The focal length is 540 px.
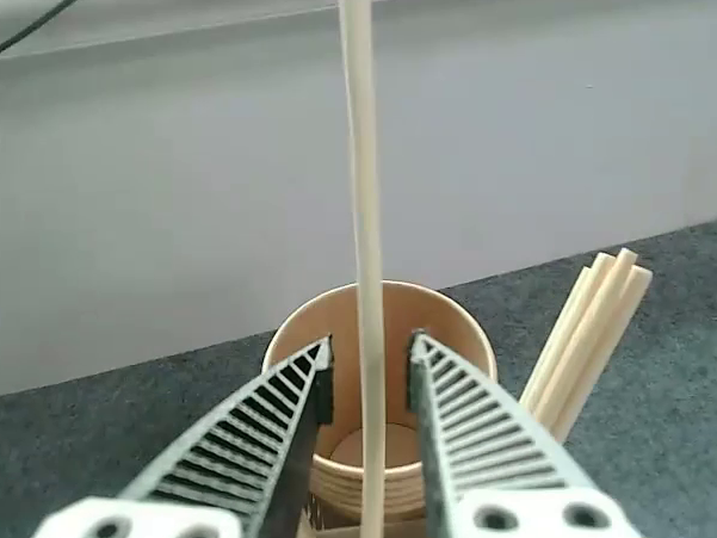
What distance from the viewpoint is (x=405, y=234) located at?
416 millimetres

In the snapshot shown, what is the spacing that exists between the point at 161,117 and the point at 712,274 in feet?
1.457

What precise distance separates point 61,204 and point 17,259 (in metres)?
0.052

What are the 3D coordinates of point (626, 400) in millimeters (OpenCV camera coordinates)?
(181, 88, 363)

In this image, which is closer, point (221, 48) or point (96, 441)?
point (221, 48)

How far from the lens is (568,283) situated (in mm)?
456

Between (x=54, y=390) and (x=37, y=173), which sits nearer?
(x=37, y=173)

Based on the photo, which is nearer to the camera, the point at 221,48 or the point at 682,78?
the point at 221,48

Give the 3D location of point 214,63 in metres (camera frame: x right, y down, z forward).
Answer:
(-0.080, -0.114, 0.302)

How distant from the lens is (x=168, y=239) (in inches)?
14.43

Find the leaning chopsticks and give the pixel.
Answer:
(585, 329)

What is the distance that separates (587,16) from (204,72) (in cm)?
23.6

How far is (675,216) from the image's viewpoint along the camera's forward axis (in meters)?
0.479

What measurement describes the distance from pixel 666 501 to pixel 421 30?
0.307 m

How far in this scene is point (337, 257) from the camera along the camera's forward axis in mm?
413

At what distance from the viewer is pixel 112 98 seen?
0.300m

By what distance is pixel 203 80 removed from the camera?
1.004ft

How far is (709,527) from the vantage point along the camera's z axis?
0.295 m
